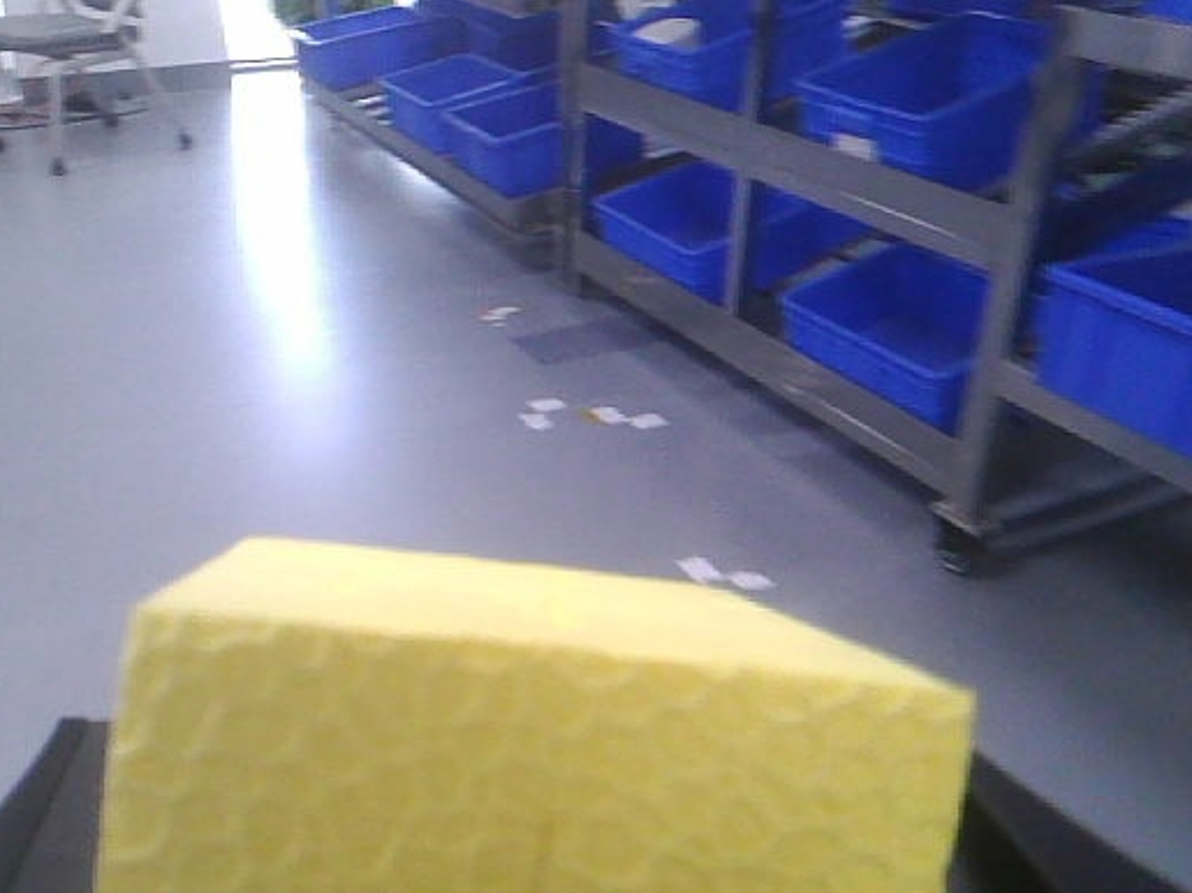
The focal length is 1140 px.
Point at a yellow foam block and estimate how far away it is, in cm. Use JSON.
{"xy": [521, 831], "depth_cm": 7.5}
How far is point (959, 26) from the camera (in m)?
2.107
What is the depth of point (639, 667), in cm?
7.6
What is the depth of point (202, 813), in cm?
7.3
